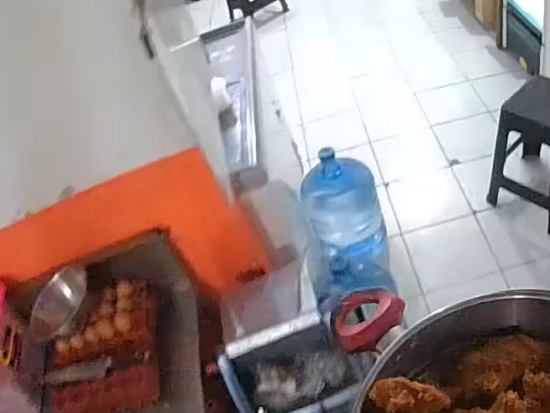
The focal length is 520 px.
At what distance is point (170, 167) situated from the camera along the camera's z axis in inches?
46.33

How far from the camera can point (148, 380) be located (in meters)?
1.134

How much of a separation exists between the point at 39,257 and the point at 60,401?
350 millimetres

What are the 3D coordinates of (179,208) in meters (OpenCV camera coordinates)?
(-0.224, 0.002, 1.202)

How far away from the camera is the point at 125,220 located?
120.0 centimetres

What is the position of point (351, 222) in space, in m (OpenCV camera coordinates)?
(0.270, 0.055, 1.826)

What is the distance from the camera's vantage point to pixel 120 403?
1131 mm

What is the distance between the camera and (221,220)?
4.102ft

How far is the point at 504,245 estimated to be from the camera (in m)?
1.868

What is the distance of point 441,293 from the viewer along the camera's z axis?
173.0 cm

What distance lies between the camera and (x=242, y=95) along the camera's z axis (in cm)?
152.3

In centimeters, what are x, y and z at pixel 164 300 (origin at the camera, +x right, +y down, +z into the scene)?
(-28.1, 22.2, 126.5)

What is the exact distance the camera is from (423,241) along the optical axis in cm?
199.4
